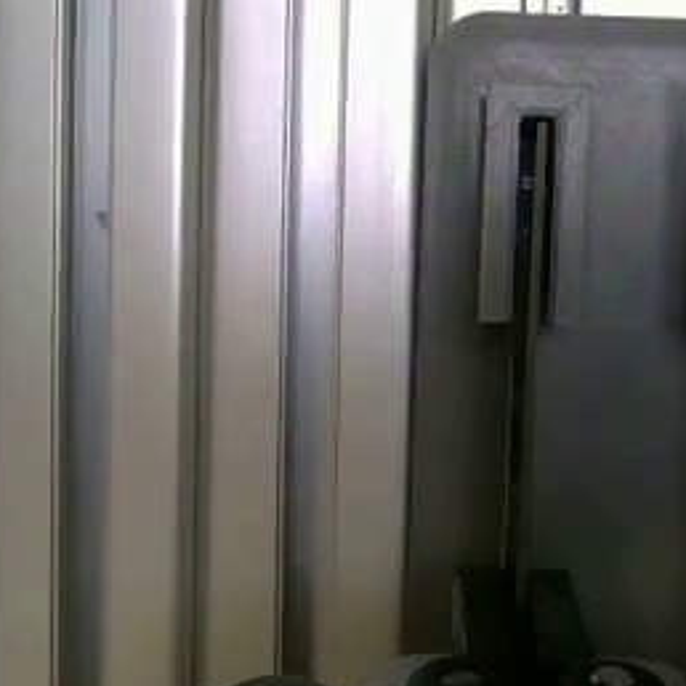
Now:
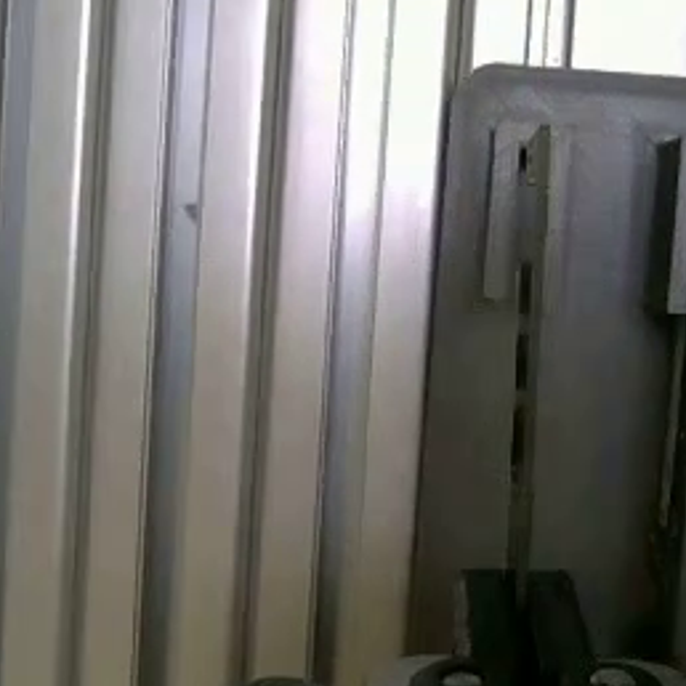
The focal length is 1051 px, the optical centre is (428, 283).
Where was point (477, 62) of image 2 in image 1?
[459, 12]
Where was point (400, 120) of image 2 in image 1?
[363, 92]
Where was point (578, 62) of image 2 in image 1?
[590, 7]
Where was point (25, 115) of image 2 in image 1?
out of view
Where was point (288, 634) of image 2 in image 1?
out of view
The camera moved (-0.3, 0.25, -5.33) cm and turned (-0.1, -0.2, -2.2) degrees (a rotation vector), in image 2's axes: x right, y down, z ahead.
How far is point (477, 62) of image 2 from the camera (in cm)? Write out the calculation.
Same point in image 1: (459, 12)
Lens distortion: small
Corrected for the turn = (459, 12) rotated by (0.1, 0.2, 2.2) degrees = (473, 11)
Parallax in y = 11 - 62 = -51 px
Pixels from centre = 11 - 283 = -272 px
Depth = (focal length · move down - pixels from centre · move ahead) / parallax = (1051 · 0.25 - (-272) · (-5.33)) / (-51) = (262.75 - 1449.76) / (-51) = -1187.01 / (-51) = 23.3 cm
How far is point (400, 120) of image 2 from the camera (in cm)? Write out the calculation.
Same point in image 1: (363, 92)
Lens distortion: small
Corrected for the turn = (363, 92) rotated by (0.1, 0.2, 2.2) degrees = (374, 88)
Parallax in y = 88 - 120 = -32 px
Pixels from centre = 88 - 283 = -195 px
Depth = (focal length · move down - pixels from centre · move ahead) / parallax = (1051 · 0.25 - (-195) · (-5.33)) / (-32) = (262.75 - 1039.35) / (-32) = -776.6 / (-32) = 24.3 cm
